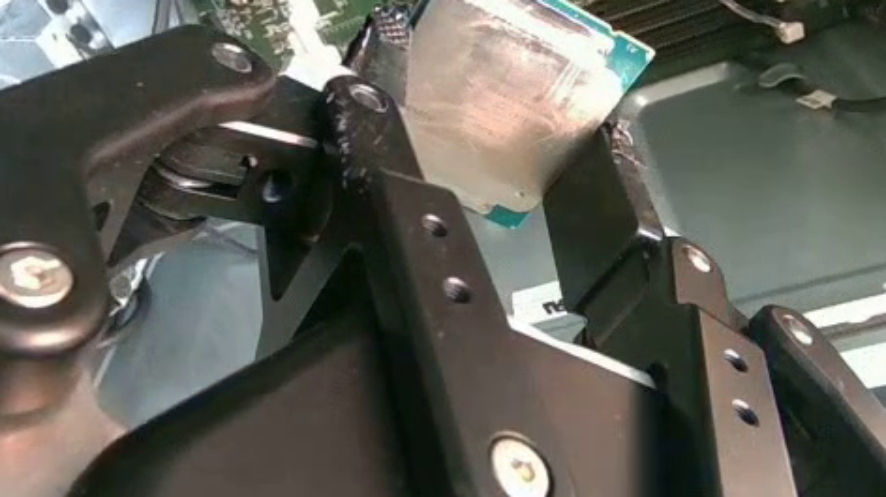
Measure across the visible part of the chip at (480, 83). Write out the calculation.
Physical size ≈ 4.0 cm
Endpoints: (408, 43), (580, 139)
Apparent size = √((580 − 408)² + (139 − 43)²) = 197 px
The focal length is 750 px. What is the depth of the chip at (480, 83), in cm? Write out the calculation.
Depth = focal length × physical size / apparent size = 750 × 4.0 / 197 = 15.2 cm
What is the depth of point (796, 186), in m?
0.26
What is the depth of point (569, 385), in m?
0.08
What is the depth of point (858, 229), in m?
0.24
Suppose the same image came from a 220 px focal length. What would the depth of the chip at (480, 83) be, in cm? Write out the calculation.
Depth = focal length × physical size / apparent size = 220 × 4.0 / 197 = 4.5 cm
